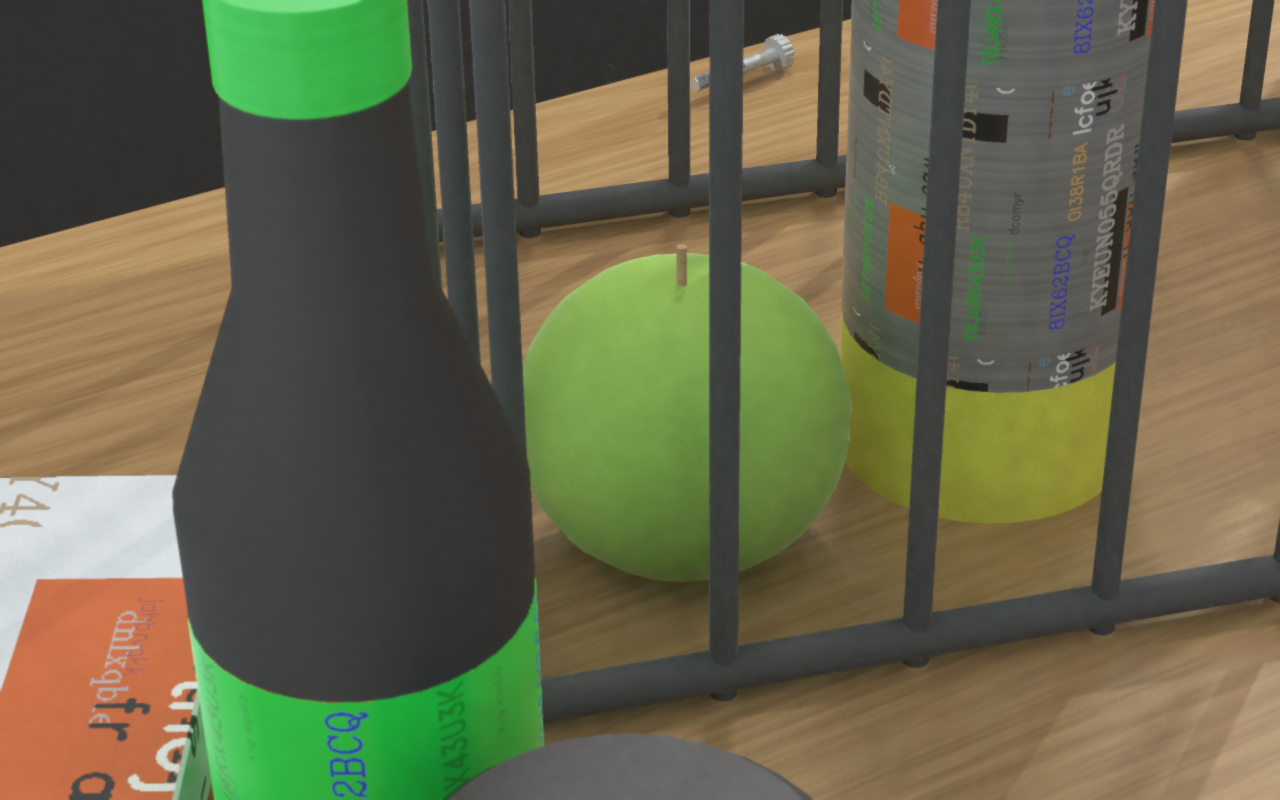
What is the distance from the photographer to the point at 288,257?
0.381 metres

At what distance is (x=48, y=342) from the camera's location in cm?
71.8

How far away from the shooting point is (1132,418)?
22.36 inches

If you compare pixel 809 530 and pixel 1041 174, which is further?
pixel 809 530

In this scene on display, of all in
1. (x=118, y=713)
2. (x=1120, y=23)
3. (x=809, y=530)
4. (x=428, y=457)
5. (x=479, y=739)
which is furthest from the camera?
(x=809, y=530)

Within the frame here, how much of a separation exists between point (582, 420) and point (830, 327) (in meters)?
0.155

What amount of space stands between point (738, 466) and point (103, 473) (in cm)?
20.0

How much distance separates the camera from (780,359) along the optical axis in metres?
0.584

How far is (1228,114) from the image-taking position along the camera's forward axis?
0.801 metres

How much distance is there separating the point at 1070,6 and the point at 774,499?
0.131m

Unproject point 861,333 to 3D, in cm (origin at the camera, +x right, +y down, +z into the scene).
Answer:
(5.6, -1.7, 63.4)

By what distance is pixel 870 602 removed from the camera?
2.016ft

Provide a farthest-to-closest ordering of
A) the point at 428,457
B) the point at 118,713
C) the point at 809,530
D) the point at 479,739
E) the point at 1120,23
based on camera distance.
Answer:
the point at 809,530, the point at 1120,23, the point at 118,713, the point at 479,739, the point at 428,457

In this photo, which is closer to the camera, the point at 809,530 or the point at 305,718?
the point at 305,718

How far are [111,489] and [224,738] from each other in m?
0.118

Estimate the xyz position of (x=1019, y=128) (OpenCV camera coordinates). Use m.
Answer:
(0.087, -0.062, 0.577)

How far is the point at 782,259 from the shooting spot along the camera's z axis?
75.1cm

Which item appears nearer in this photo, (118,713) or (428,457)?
(428,457)

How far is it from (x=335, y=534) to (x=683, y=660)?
7.72 inches

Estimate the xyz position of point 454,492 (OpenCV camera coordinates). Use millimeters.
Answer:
(-30, 15, 402)

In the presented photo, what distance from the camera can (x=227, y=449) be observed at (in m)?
0.399

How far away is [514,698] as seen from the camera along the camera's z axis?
16.96 inches
